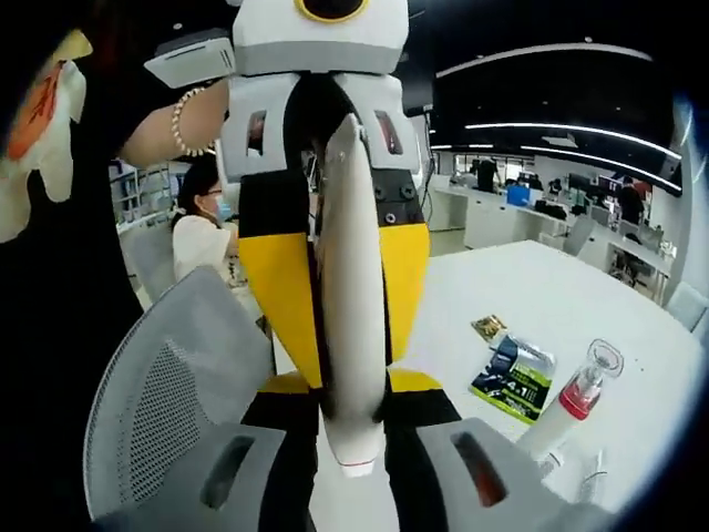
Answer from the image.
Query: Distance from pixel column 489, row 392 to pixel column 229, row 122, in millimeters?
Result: Roughly 370 mm.
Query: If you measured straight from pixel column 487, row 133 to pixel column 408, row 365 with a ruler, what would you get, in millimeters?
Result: Roughly 5915 mm.
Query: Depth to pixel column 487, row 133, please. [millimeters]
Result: Roughly 4138 mm.
